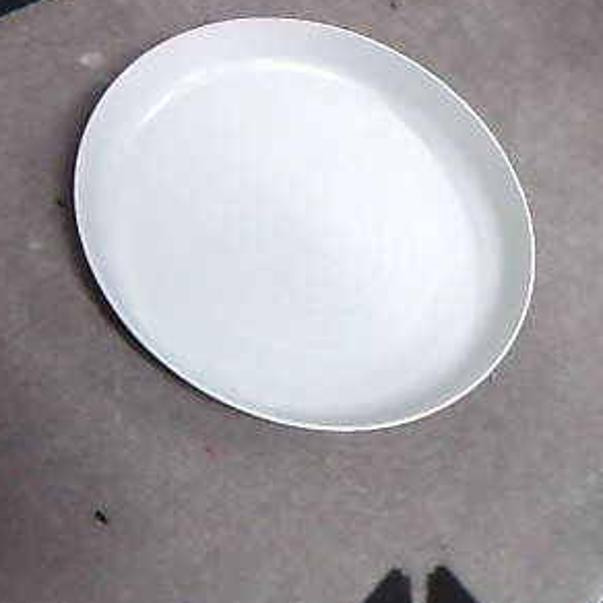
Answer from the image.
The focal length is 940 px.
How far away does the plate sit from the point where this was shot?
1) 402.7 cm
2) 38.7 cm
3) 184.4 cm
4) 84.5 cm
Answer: 2
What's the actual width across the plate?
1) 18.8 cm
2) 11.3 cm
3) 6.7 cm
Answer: 1
